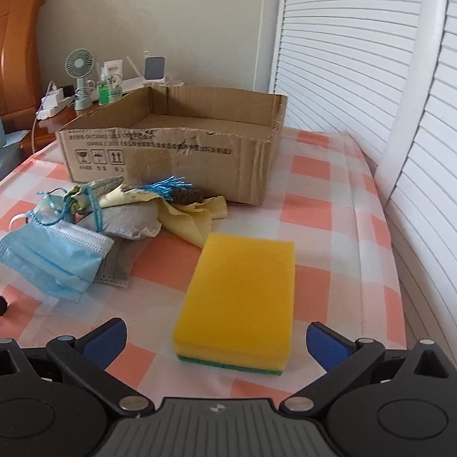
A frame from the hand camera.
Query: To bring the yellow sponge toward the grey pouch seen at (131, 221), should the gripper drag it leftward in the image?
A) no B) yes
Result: B)
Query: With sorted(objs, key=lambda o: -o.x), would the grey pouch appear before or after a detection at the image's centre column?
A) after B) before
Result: A)
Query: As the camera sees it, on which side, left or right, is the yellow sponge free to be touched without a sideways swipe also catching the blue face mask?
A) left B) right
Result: B)
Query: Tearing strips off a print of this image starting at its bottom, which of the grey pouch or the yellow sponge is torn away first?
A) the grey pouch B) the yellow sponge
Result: B)
